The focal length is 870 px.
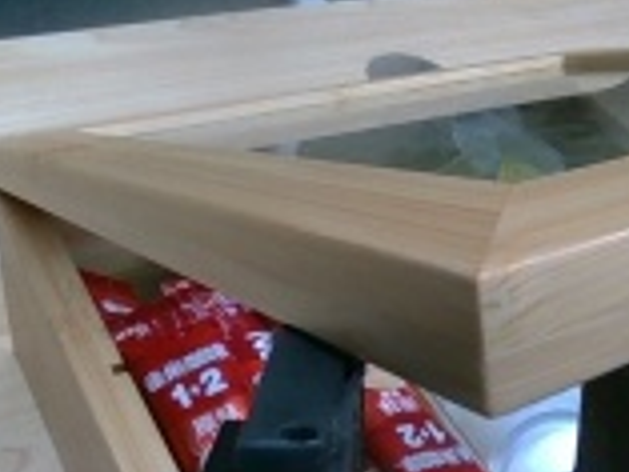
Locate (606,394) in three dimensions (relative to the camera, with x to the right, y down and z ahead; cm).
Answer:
(3.2, 1.7, 9.1)

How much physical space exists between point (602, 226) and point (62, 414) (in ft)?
0.68

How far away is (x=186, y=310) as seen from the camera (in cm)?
23.1

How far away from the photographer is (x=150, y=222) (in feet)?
0.51

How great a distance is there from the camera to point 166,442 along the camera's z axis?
21.3cm

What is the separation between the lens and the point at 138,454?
0.20 m

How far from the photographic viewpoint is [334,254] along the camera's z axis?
89 mm

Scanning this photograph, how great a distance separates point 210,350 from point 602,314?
0.501 ft

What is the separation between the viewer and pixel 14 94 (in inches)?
16.52

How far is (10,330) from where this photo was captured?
11.94 inches

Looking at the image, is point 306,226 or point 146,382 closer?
point 306,226

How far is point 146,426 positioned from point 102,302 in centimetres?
5.8

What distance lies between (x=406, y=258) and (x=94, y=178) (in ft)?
0.38

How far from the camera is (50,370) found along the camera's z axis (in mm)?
250

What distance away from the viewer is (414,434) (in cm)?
20.3

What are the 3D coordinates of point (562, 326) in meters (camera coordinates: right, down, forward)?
(0.022, 0.008, 0.075)

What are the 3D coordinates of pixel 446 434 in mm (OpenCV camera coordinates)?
(33, 49, 209)
